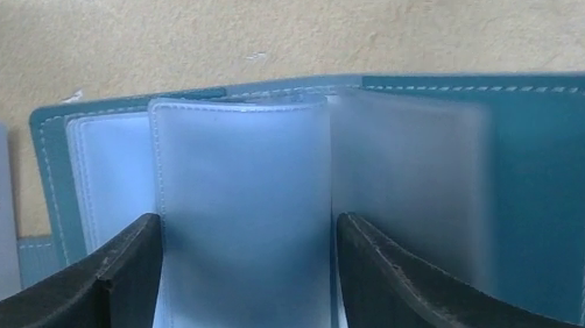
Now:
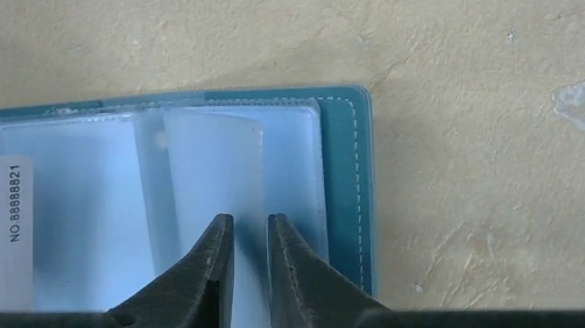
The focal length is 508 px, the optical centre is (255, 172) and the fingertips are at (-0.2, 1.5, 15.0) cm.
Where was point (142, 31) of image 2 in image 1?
[346, 42]
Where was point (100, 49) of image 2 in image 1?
[289, 58]
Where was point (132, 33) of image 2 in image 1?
[333, 42]
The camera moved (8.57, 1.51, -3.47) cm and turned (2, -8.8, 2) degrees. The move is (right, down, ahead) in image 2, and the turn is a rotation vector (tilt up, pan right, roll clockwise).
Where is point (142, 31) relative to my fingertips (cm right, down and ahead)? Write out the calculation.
In image 1: (346, 42)
Lens distortion: small
With the camera's turn undone = (346, 42) rotated by (-2, 8.8, -2) degrees = (424, 51)
Shift in x = 424 - 142 = 282 px
Pixels from centre = 424 - 255 = 169 px
Depth = (focal length * move right - pixels from centre * move ahead) / shift = (508 * 8.57 - 169 * (-3.47)) / 282 = (4353.56 - (-586.43)) / 282 = 4939.99 / 282 = 17.5 cm
Right of the camera = (x - centre x) * depth / focal length = (142 - 255) * 17.5 / 508 = -3.9 cm
Down from the camera = (y - centre y) * depth / focal length = (31 - 172) * 17.5 / 508 = -4.9 cm
From the fingertips = (right, down, depth) - fingertips = (-3.9, -4.9, 17.5) - (-0.2, 1.5, 15.0) = (-3.7, -6.4, 2.5) cm
Would the fingertips close on that exact spot? no
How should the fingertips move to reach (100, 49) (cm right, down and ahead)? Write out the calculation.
In image 1: (289, 58)
Lens distortion: small
With the camera's turn undone = (289, 58) rotated by (-2, 8.8, -2) degrees = (364, 72)
Shift in x = 364 - 100 = 264 px
Pixels from centre = 364 - 255 = 109 px
Depth = (focal length * move right - pixels from centre * move ahead) / shift = (508 * 8.57 - 109 * (-3.47)) / 264 = (4353.56 - (-378.23)) / 264 = 4731.79 / 264 = 17.9 cm
Right of the camera = (x - centre x) * depth / focal length = (100 - 255) * 17.9 / 508 = -5.5 cm
Down from the camera = (y - centre y) * depth / focal length = (49 - 172) * 17.9 / 508 = -4.3 cm
From the fingertips = (right, down, depth) - fingertips = (-5.5, -4.3, 17.9) - (-0.2, 1.5, 15.0) = (-5.3, -5.8, 2.9) cm
Would the fingertips close on that exact spot? no
